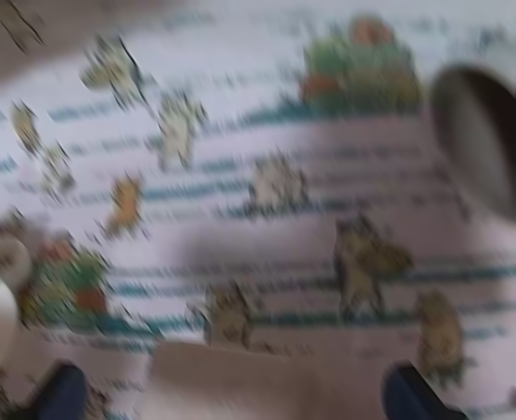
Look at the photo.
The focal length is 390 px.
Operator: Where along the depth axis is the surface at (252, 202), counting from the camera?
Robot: 216 millimeters
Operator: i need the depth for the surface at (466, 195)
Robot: 191 millimeters
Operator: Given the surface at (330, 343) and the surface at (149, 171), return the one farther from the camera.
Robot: the surface at (149, 171)
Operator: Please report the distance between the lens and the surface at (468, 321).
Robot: 161 millimeters
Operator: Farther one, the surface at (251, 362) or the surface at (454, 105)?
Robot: the surface at (454, 105)
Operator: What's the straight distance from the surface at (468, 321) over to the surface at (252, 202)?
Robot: 129 millimeters
